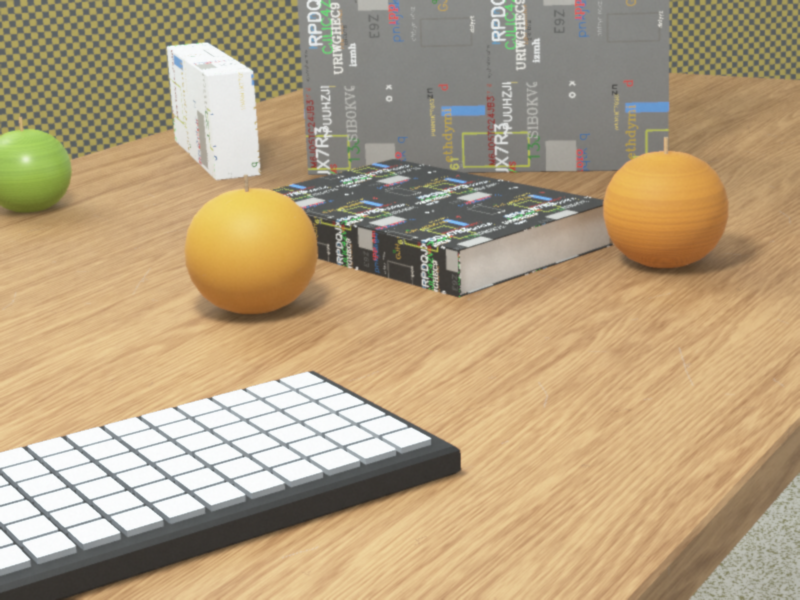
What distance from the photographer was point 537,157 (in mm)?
1264

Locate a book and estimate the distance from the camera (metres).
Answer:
[445, 225], 1.011 metres

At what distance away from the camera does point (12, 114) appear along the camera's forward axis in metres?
4.288

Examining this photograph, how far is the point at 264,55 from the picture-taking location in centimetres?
441.3

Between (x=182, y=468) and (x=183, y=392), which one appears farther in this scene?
(x=183, y=392)

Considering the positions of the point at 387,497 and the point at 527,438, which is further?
the point at 527,438

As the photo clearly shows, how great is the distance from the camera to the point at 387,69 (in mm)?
1256

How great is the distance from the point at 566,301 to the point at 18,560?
42.7cm

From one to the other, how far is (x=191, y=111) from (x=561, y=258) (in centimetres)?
44.8

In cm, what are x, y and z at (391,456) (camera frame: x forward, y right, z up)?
(70.5, -0.4, -7.0)

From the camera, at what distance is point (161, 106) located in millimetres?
4382

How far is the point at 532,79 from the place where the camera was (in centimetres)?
124.5

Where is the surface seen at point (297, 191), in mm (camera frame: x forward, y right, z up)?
(1115, -72, 76)

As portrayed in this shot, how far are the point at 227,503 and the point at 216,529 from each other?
1.5cm

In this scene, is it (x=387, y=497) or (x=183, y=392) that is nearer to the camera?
(x=387, y=497)

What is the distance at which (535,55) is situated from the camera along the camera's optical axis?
4.063ft

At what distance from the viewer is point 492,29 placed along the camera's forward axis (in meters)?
1.236

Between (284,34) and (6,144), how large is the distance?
3.284 metres
